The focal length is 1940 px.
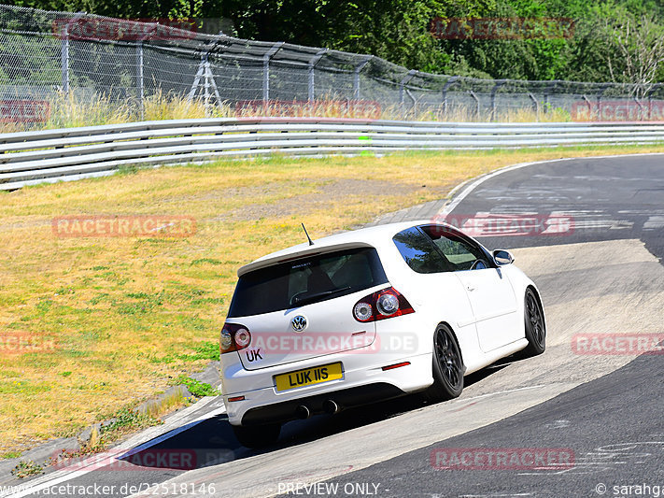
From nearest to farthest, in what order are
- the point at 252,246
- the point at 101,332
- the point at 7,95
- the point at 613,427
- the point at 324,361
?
the point at 613,427, the point at 324,361, the point at 101,332, the point at 252,246, the point at 7,95

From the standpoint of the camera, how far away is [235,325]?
1471 cm

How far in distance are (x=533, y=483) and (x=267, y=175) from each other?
37.0 metres

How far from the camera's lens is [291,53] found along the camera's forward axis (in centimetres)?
5647

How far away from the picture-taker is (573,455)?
418 inches

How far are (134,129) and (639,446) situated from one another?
1407 inches

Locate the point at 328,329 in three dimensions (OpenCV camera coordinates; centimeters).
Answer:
(-3, 58, 1413)

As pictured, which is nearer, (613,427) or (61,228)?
(613,427)

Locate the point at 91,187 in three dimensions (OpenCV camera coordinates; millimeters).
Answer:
(-5137, -1314, 41366)

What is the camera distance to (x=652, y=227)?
101 ft

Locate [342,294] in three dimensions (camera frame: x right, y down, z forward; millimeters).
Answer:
(76, 338, 14328)

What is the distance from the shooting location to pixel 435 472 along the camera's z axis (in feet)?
35.1

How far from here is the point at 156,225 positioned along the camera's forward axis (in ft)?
113

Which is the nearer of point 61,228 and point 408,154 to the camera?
point 61,228

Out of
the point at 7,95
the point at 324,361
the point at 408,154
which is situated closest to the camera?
the point at 324,361

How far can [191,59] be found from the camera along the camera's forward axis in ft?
170

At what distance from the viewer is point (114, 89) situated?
46.1 meters

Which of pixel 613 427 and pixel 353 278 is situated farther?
pixel 353 278

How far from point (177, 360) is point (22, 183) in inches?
827

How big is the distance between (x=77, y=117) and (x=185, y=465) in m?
31.0

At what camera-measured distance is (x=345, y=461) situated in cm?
1195

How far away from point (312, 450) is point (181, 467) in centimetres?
112

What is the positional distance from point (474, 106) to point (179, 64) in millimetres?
26074
